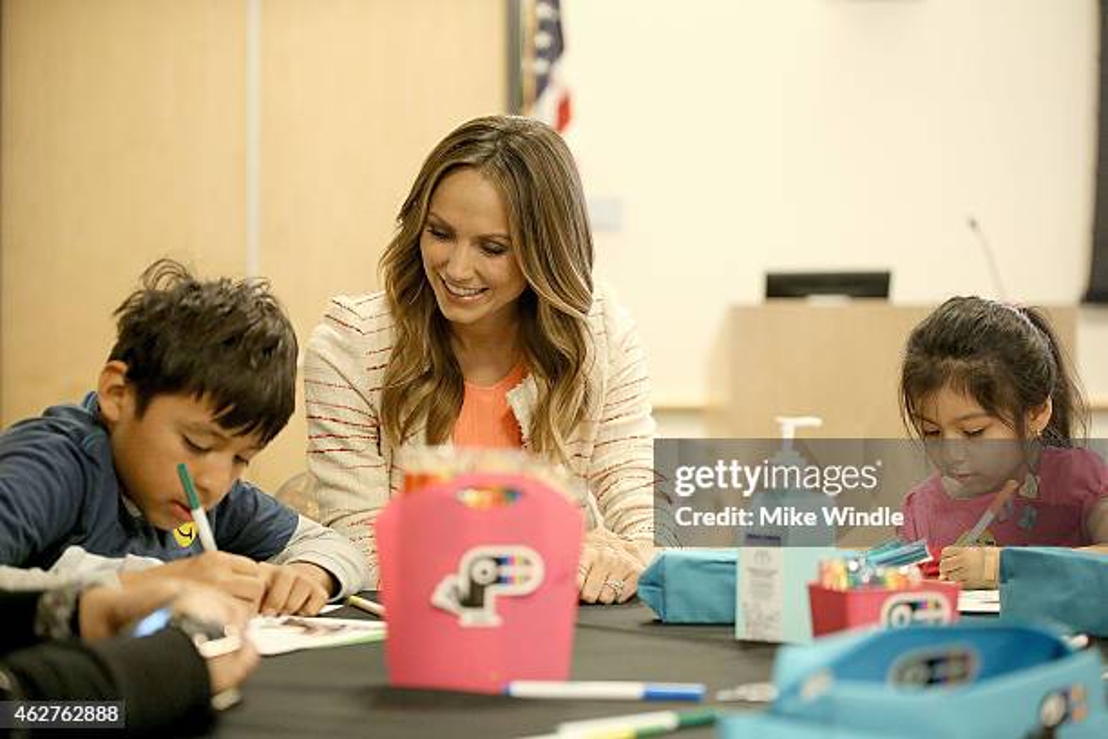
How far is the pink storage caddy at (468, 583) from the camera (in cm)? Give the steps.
Edges: (479, 474), (479, 693)
True span across the view ≈ 14.3 cm
Span in the image = 693 - 474 = 219 px
Focal length ≈ 1480 px
Depth = focal length * true span / span in the image = 1480 * 14.3 / 219 = 96.6 cm
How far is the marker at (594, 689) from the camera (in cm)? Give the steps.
Edges: (505, 689), (706, 692)
True span across the view ≈ 13.0 cm
Span in the image = sqrt((706 - 505)^2 + (692 - 689)^2) = 201 px
Depth = focal length * true span / span in the image = 1480 * 13.0 / 201 = 95.7 cm
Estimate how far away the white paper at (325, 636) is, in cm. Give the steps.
Edges: (250, 636), (385, 636)
True span across the view ≈ 11.2 cm
Span in the image = 385 - 250 = 135 px
Depth = focal length * true span / span in the image = 1480 * 11.2 / 135 = 122.8 cm
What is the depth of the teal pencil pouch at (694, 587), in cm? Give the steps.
Edges: (637, 587), (736, 587)
True span across the view ≈ 8.9 cm
Span in the image = 736 - 637 = 99 px
Depth = focal length * true span / span in the image = 1480 * 8.9 / 99 = 133.1 cm
